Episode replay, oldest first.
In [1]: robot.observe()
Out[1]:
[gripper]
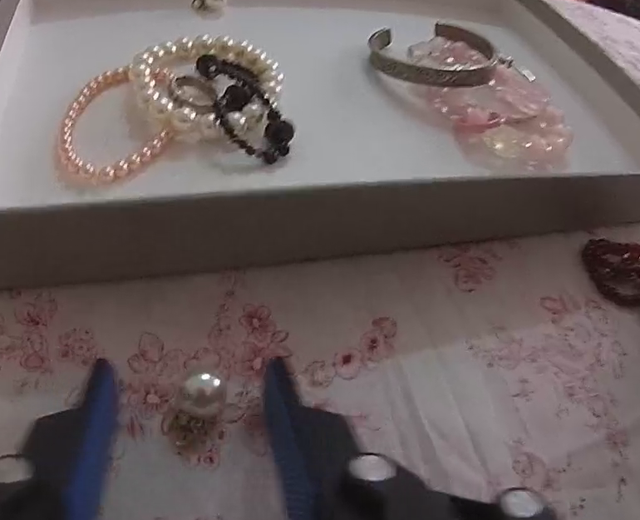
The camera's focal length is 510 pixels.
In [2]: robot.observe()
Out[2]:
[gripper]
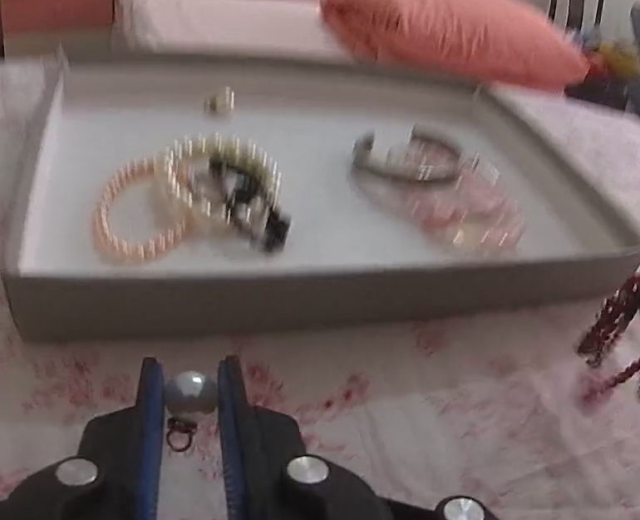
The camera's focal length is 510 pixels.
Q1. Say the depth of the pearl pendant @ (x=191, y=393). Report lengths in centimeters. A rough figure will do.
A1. In this image, the depth of the pearl pendant @ (x=191, y=393) is roughly 11 cm.

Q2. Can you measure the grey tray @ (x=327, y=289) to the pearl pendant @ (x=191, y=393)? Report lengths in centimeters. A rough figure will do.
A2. Going straight from the grey tray @ (x=327, y=289) to the pearl pendant @ (x=191, y=393) covers 8 cm.

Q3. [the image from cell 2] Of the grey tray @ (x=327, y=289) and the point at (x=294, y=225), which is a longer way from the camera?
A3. Checking the grey tray @ (x=327, y=289) against the point at (x=294, y=225), the farther from the camera turns out to be the point at (x=294, y=225).

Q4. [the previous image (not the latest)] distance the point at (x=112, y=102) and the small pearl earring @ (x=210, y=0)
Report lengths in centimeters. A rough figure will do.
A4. A straight line from the point at (x=112, y=102) to the small pearl earring @ (x=210, y=0) would be 10 cm long.

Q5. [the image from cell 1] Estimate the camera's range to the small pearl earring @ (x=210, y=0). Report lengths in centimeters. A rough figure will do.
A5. The z-distance from the camera to the small pearl earring @ (x=210, y=0) is 25 cm.

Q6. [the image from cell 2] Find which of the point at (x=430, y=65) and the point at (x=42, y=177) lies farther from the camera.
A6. Between the point at (x=430, y=65) and the point at (x=42, y=177), the greater distance from the camera belongs to the point at (x=430, y=65).

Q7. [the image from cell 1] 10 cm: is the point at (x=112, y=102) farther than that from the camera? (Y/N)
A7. Y

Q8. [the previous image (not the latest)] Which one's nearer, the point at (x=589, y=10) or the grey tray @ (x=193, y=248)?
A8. Between the point at (x=589, y=10) and the grey tray @ (x=193, y=248), the one that comes first in depth is the grey tray @ (x=193, y=248).

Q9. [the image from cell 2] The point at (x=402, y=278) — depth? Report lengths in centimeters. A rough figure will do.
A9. Along the camera's viewing axis, the point at (x=402, y=278) is 19 cm out.

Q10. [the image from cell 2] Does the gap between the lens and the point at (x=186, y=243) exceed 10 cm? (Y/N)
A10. Y

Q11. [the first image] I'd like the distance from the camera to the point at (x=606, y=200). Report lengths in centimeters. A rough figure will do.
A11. The point at (x=606, y=200) has a depth from the camera of 18 cm.

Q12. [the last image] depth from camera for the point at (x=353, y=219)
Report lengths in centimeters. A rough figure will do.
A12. The distance between the lens and the point at (x=353, y=219) is 26 cm.

